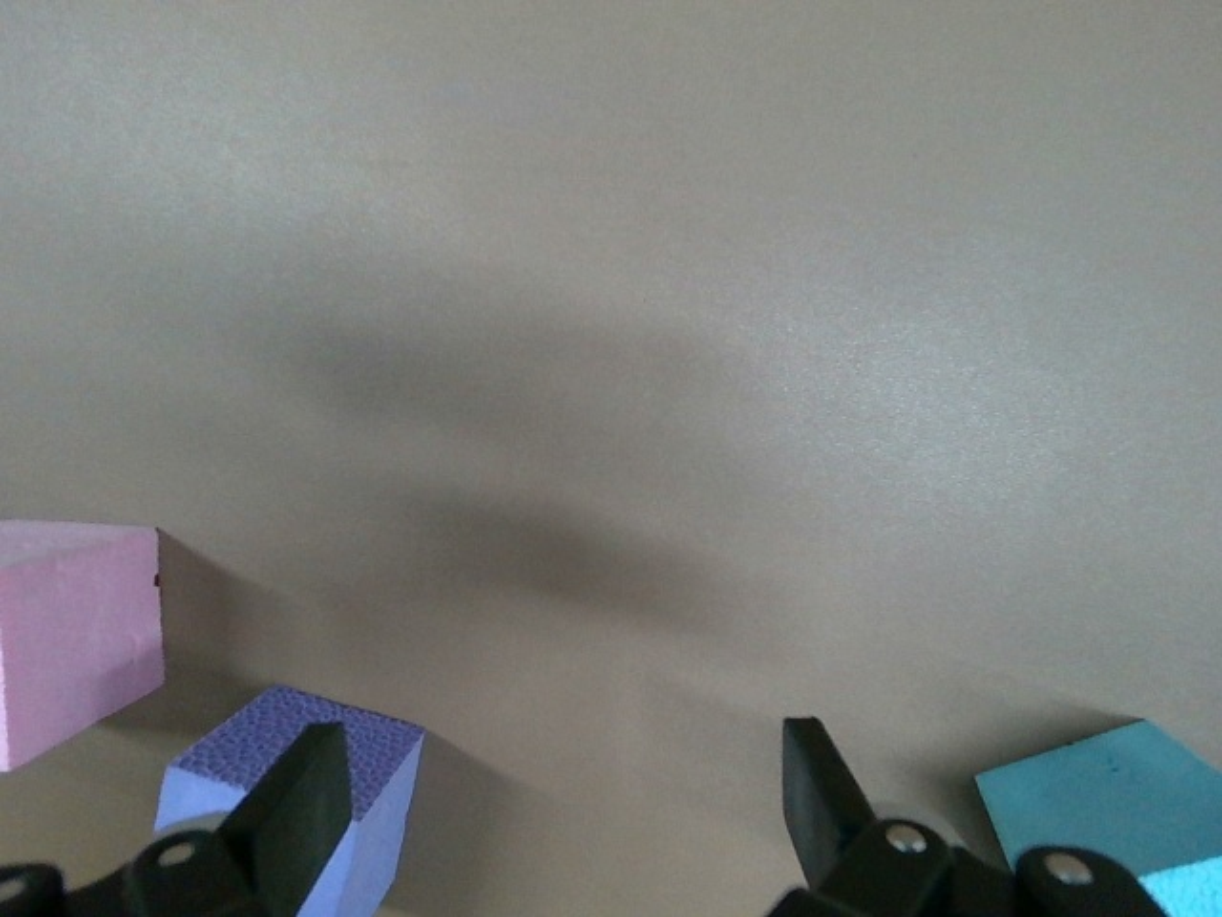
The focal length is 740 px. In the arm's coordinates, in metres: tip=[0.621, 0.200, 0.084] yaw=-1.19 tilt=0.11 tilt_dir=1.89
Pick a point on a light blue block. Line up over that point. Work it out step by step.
Light blue block: at (1127, 793)
Going straight down, the gripper lands at: (608, 607)
Gap right in the picture ≈ 0.155 m
Gap up in the picture ≈ -0.045 m
Picture right, in the arm's axes = (cos(yaw), sin(yaw)) = (cos(-1.19), sin(-1.19)) = (0.372, -0.928)
Picture up, in the arm's axes = (-sin(yaw), cos(yaw)) = (0.928, 0.372)
Move = gap right × picture right + gap up × picture up = 0.155 × (0.372, -0.928) + (-0.045) × (0.928, 0.372) = (0.016, -0.161) m
Target = tip + move = (0.621, 0.200) + (0.016, -0.161) = (0.637, 0.039) m
Length of the move = √(0.016² + (-0.161)²) = 0.162 m
Lined up already (within 0.02 m)? 0.162 ≥ 0.02, so no
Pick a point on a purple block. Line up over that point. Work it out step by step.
Purple block: at (83, 658)
Going straight down, the gripper lands at: (608, 607)
Gap right in the picture ≈ -0.165 m
Gap up in the picture ≈ -0.011 m
Picture right, in the arm's axes = (cos(yaw), sin(yaw)) = (cos(-1.19), sin(-1.19)) = (0.372, -0.928)
Picture up, in the arm's axes = (-sin(yaw), cos(yaw)) = (0.928, 0.372)
Move = gap right × picture right + gap up × picture up = -0.165 × (0.372, -0.928) + (-0.011) × (0.928, 0.372) = (-0.072, 0.149) m
Target = tip + move = (0.621, 0.200) + (-0.072, 0.149) = (0.549, 0.349) m
Length of the move = √((-0.072)² + 0.149²) = 0.165 m
Lined up already (within 0.02 m)? 0.165 ≥ 0.02, so no
